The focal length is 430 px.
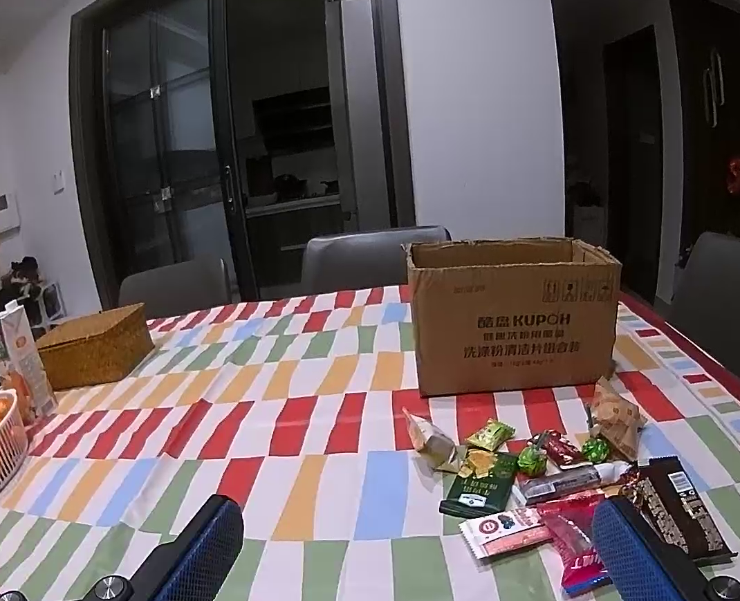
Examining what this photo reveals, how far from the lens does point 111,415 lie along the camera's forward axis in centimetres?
52.7

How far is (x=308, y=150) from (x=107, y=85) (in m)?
2.183

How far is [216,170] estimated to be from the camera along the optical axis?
1727 millimetres

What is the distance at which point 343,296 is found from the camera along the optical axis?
891 millimetres

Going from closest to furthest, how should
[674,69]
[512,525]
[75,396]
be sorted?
[512,525]
[75,396]
[674,69]

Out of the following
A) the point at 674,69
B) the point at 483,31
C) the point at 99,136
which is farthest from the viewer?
the point at 674,69

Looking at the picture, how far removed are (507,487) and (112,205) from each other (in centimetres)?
213.9

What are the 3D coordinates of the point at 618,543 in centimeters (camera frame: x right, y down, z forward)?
(6.1, 5.8, 7.8)

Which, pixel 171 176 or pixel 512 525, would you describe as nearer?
pixel 512 525

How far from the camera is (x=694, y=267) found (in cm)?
81.1

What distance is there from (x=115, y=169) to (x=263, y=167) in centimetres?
211.4

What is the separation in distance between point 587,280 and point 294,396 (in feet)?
1.197

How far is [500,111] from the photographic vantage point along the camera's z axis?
56.82 inches

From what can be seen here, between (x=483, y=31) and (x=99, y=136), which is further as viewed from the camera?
(x=99, y=136)

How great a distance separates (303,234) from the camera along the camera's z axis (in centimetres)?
366.3

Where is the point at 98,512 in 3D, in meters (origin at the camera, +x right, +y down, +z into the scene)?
(-0.288, 0.197, 0.331)

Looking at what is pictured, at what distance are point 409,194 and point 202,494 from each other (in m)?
1.391

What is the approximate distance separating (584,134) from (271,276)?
121.02 inches

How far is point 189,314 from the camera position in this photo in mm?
947

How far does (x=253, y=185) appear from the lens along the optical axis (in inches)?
150.64

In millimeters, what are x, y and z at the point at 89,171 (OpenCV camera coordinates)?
(-1360, -688, 1678)

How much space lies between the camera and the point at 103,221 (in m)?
1.797
